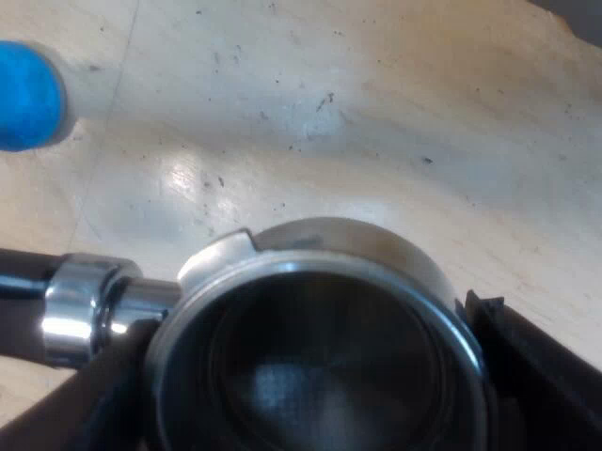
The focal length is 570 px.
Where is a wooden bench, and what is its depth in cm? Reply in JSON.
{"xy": [375, 113], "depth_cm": 25.9}
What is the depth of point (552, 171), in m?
0.256
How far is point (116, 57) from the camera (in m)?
0.266
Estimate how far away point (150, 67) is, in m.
0.265
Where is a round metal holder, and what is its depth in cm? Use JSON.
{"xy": [320, 249], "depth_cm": 9.6}
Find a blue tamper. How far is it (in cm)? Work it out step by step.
Location: (28, 94)
Edges: (32, 50), (32, 147)
Size in the image = 147 - 50 = 97 px
Physical size ~ 4.4 cm
Depth = focal length * physical size / size in the image = 570 * 4.4 / 97 = 25.9 cm
